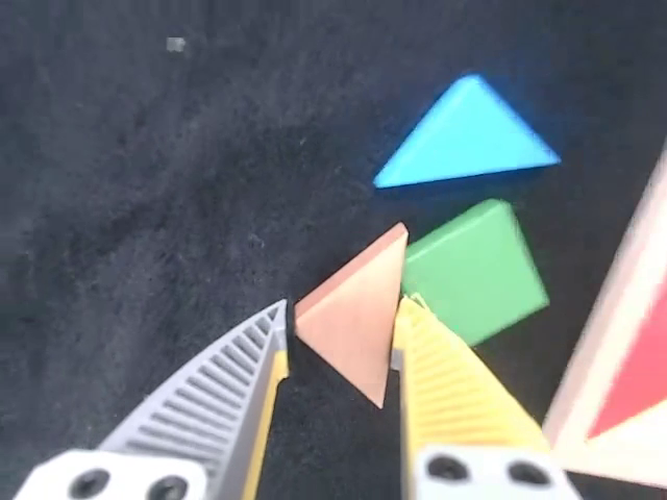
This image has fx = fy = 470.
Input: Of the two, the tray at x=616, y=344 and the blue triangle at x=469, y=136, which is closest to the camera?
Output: blue triangle
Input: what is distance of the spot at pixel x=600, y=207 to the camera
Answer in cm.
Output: 14.2
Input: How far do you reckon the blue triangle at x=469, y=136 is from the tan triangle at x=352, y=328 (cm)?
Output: 5.9
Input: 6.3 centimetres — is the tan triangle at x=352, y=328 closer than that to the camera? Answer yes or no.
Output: No.
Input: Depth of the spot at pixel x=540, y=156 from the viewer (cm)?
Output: 12.9
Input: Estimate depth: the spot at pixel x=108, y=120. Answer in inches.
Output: 4.8
